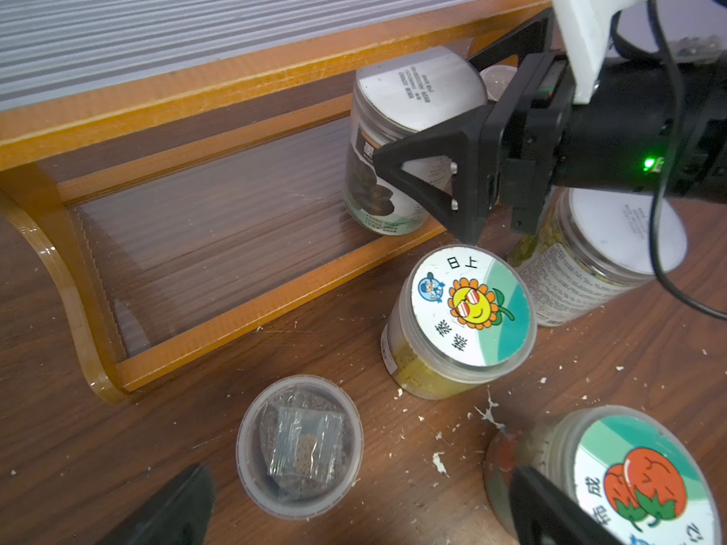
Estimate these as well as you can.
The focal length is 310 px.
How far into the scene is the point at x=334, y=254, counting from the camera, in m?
about 0.292 meters
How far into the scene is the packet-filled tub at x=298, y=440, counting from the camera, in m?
about 0.165 meters
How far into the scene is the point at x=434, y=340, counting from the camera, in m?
about 0.180 meters
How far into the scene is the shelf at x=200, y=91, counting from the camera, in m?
about 0.142 meters
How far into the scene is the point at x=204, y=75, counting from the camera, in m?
about 0.147 meters
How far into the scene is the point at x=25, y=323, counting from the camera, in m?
about 0.229 meters
